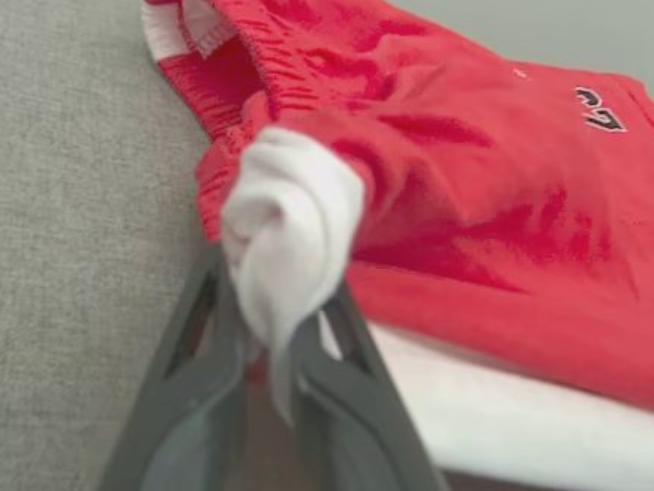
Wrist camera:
> What depth would a depth sensor at the camera report for the spot at <267, 283>, in centimetres?
approx. 8.7 cm
> camera distance: the spot at <329, 265> less than the spot at <123, 137>?
yes
> dist the spot at <83, 243> to the spot at <329, 265>, in centimetres?
approx. 10.2 cm
> Which is the more faraway one, the spot at <465, 17> or the spot at <83, 243>?
the spot at <465, 17>
> What is the Euclidean distance between the spot at <57, 256> and the spot at <275, 186>, in centimetres?
approx. 9.5 cm
